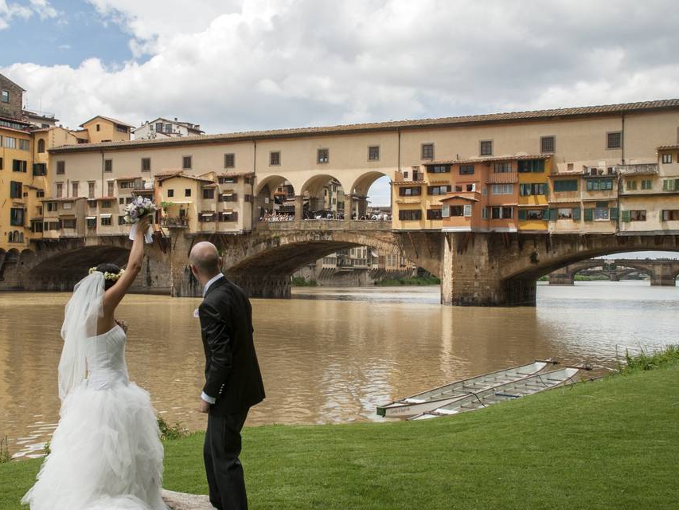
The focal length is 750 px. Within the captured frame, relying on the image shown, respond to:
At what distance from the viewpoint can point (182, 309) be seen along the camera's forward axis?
151 ft

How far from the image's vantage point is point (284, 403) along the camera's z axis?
52.1 ft

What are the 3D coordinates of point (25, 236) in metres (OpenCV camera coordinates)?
(-29.23, -1.74, 69.10)

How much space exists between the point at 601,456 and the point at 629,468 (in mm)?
548

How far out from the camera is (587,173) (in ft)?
163

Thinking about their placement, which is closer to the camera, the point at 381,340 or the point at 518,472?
the point at 518,472

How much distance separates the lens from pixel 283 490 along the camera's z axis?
6697 mm

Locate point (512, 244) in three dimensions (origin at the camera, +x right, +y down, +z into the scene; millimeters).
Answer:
(11953, -743, 52224)

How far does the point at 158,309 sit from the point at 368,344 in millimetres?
21249

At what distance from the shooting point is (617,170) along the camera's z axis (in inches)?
1916

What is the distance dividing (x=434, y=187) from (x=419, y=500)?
4771 centimetres

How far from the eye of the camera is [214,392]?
561 cm

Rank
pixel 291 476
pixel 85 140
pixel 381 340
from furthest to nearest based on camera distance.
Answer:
pixel 85 140, pixel 381 340, pixel 291 476

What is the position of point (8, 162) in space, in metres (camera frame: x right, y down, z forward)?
(-30.01, -8.40, 67.33)

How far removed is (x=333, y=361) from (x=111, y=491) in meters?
17.8

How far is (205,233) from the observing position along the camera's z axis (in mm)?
61981

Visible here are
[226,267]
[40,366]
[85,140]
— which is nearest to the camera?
[40,366]

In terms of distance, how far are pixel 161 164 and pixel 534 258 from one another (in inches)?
1274

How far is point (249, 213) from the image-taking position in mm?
60412

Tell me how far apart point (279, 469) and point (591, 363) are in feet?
60.0

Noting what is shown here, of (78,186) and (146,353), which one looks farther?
(78,186)

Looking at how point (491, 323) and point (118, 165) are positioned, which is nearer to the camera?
point (491, 323)

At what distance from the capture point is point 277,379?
19.2 meters
